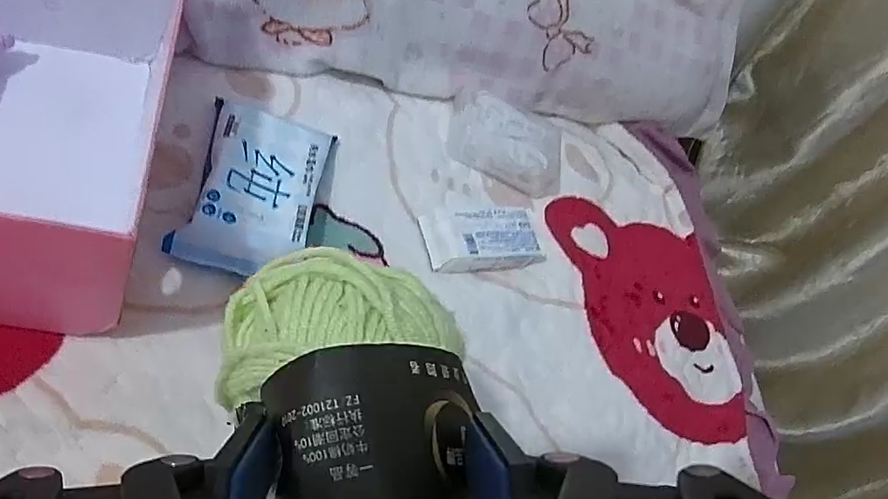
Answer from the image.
If a hand at the photo's centre reaches for the pink box at [14, 223], does it go right or left? -> left
In a top-bottom mirrored copy of this photo, which side shows the pink box at [14, 223], right or left? -> left
